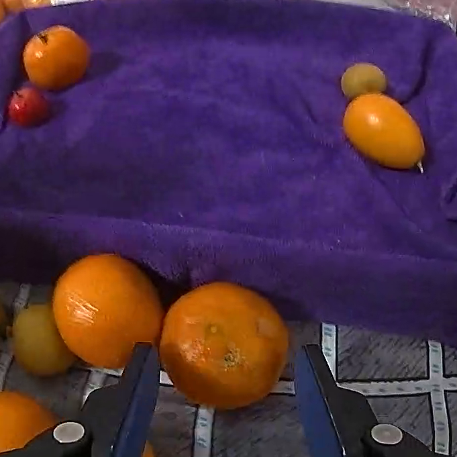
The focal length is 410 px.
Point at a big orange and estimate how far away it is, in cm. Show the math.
Position in the image: (223, 345)
Endpoints: (207, 406), (240, 286)
Size in pixels = √((240 − 207)² + (406 − 286)²) = 124 px
Real size ≈ 4.0 cm
Distance from the camera = focal length × real size / size in pixels = 410 × 4.0 / 124 = 13.2 cm
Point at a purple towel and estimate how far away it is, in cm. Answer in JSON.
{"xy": [217, 156], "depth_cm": 19.8}
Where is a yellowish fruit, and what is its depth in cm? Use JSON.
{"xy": [40, 338], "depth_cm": 13.2}
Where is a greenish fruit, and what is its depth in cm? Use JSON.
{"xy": [362, 80], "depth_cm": 20.5}
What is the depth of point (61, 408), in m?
0.137
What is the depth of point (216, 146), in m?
0.201
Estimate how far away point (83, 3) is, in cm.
25.6
